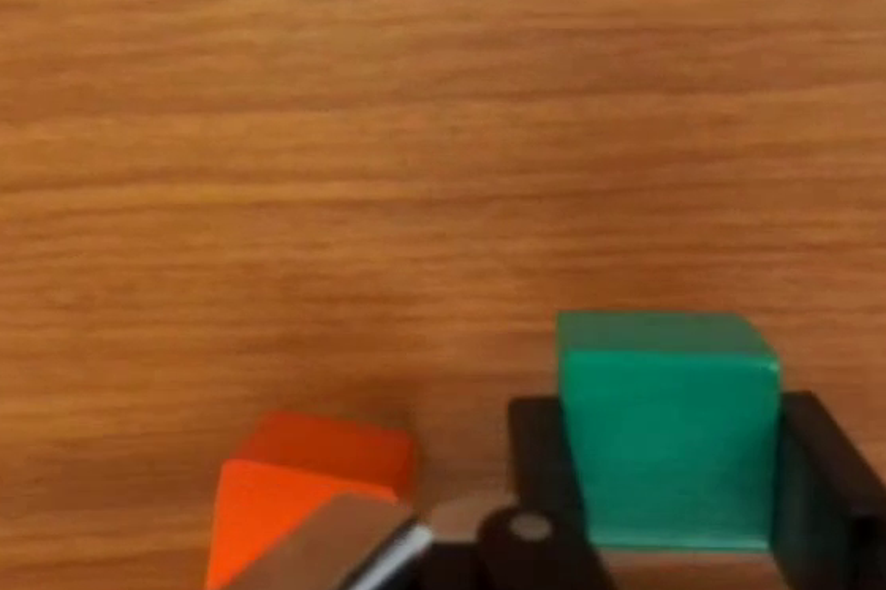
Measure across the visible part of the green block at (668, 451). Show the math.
Physical span ≈ 3.7 cm
Endpoints: (668, 312), (668, 551)
Span in the image = 551 − 312 = 239 px
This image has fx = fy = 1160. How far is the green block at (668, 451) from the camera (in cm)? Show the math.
Depth = focal length × physical span / span in the image = 1160 × 3.7 / 239 = 18.0 cm
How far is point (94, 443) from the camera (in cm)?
22.6
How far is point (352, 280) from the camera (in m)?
0.214
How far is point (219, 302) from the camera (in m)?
0.217
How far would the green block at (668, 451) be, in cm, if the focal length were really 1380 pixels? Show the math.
Depth = focal length × physical span / span in the image = 1380 × 3.7 / 239 = 21.4 cm
